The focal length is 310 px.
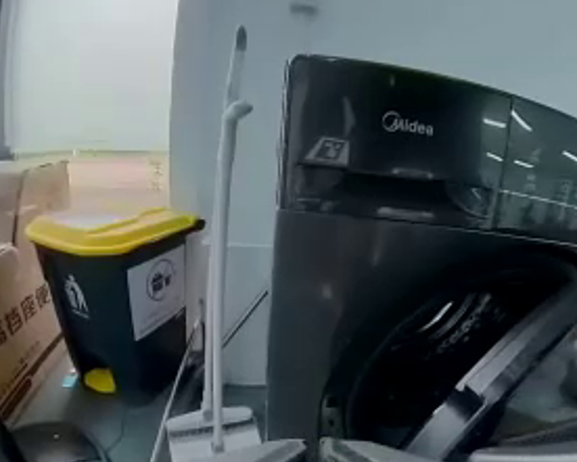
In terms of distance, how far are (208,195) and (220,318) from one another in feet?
1.782

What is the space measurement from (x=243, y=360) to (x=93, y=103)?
1245 millimetres

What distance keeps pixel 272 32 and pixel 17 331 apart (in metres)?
1.249

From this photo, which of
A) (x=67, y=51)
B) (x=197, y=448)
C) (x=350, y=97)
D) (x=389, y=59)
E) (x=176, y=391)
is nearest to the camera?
(x=350, y=97)

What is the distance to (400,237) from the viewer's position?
290 millimetres

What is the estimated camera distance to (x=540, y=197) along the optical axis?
0.906 ft

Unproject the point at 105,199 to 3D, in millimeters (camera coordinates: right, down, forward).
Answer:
(-833, -161, 1365)

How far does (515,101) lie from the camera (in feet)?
0.849

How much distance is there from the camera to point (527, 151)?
0.267 meters

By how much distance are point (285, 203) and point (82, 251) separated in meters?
0.632

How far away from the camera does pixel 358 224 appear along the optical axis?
0.289 meters

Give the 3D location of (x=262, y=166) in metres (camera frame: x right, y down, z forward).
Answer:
(-0.082, -0.204, 0.999)

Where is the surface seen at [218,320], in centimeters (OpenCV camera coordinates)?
(-13.4, 16.6, 57.2)

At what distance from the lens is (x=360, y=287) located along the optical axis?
307 millimetres

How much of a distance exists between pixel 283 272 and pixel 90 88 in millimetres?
1425

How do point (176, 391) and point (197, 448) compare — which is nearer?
point (197, 448)

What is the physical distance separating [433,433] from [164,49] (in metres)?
1.497

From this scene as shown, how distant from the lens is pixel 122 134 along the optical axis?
1300 millimetres

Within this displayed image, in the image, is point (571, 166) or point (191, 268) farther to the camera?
point (191, 268)

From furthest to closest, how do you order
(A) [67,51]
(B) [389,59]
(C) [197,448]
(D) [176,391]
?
(A) [67,51] → (B) [389,59] → (D) [176,391] → (C) [197,448]

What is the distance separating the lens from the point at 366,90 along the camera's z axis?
0.867ft

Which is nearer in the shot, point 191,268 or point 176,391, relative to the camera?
point 176,391

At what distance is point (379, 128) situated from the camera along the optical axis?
0.269 metres
